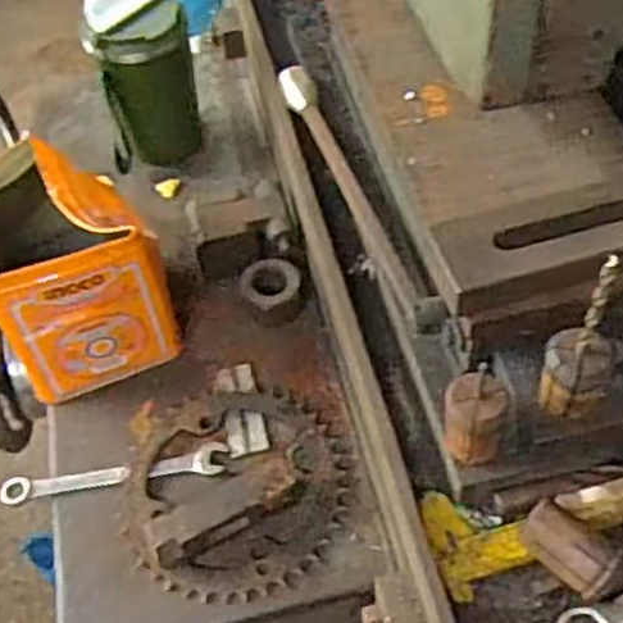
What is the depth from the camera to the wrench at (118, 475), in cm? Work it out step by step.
Edges: (0, 493), (228, 452)
Real span across the view ≈ 16.5 cm
Apparent span = √((228 - 0)² + (493 - 452)²) = 232 px
Focal length ≈ 870 px
Distance = focal length · real span / apparent span = 870 · 16.5 / 232 = 61.9 cm
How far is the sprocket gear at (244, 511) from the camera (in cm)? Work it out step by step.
Edges: (122, 496), (352, 496)
Real span across the view ≈ 15.9 cm
Apparent span = 352 - 122 = 230 px
Distance = focal length · real span / apparent span = 870 · 15.9 / 230 = 60.1 cm
